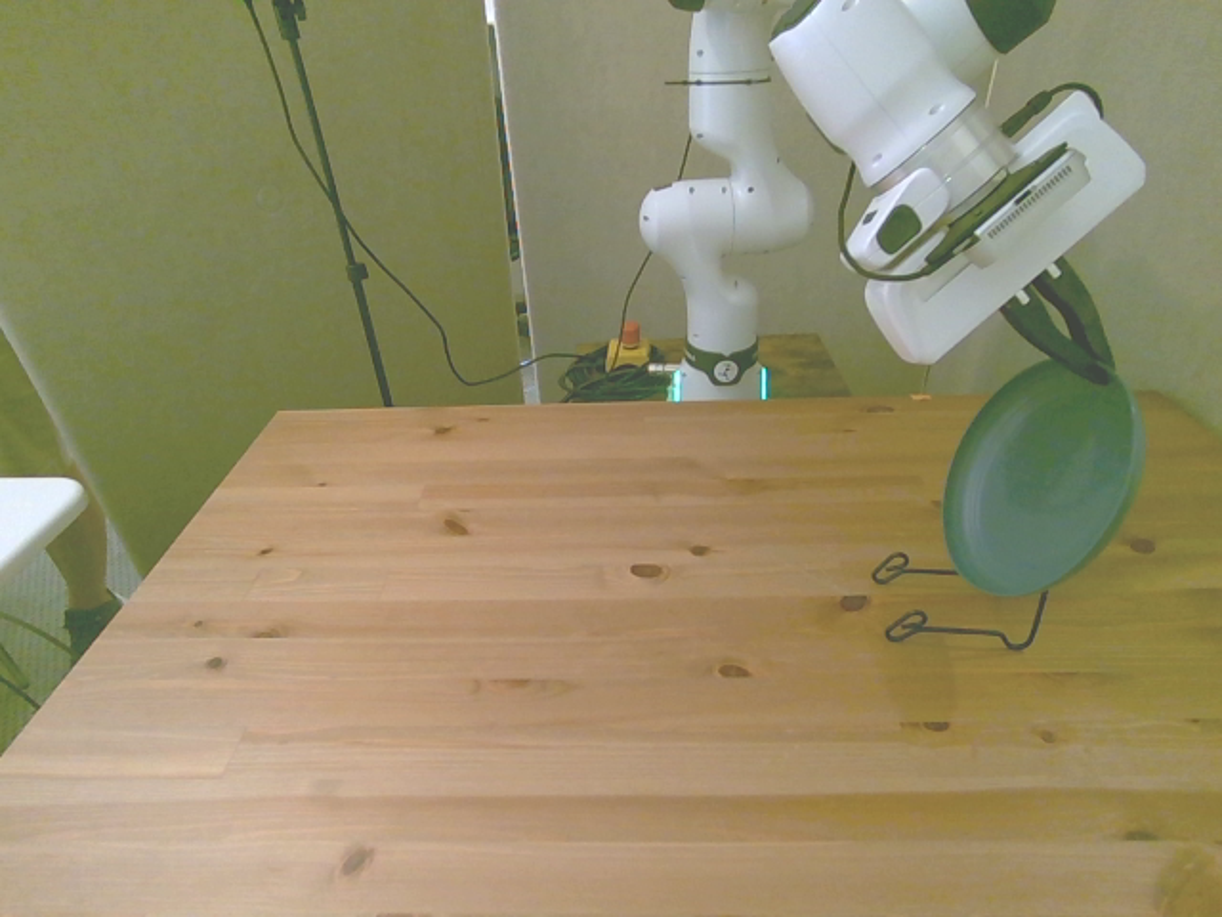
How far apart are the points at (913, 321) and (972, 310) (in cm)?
4.2
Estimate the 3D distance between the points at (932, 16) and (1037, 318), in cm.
22.3
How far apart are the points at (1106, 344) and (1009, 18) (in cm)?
23.6
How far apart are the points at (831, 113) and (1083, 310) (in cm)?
23.0
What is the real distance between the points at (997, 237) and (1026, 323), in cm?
6.8
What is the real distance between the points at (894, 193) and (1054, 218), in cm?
11.3
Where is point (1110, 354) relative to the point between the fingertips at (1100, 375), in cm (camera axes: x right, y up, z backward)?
-0.2, 1.4, 1.4
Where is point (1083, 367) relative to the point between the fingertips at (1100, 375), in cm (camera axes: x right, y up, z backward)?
-2.0, 0.4, 1.2
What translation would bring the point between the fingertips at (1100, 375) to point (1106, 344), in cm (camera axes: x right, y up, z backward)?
-0.6, 2.0, 1.5
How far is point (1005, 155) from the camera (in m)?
0.492
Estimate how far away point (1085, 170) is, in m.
0.512
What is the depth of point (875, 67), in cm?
47.9
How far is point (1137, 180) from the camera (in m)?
0.512
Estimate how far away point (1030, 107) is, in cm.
51.8
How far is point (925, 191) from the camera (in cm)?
49.8
